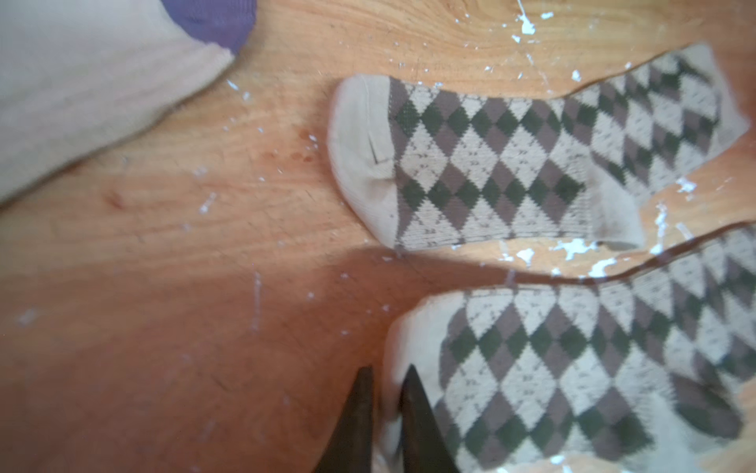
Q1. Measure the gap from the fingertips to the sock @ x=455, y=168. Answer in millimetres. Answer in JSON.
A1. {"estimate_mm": 95}

